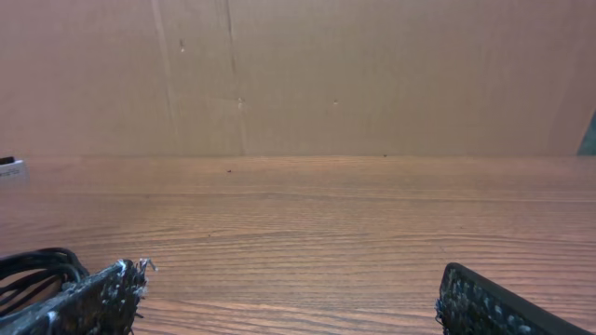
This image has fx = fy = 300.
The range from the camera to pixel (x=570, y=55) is 51.6 cm.
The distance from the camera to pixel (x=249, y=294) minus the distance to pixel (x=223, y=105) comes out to -29.7 cm.
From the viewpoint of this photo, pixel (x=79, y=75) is 61.5 cm away.
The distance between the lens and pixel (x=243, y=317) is 29.2 cm.
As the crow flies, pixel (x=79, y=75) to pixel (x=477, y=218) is 76.8 cm.
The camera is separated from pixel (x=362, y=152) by 62.7 cm.
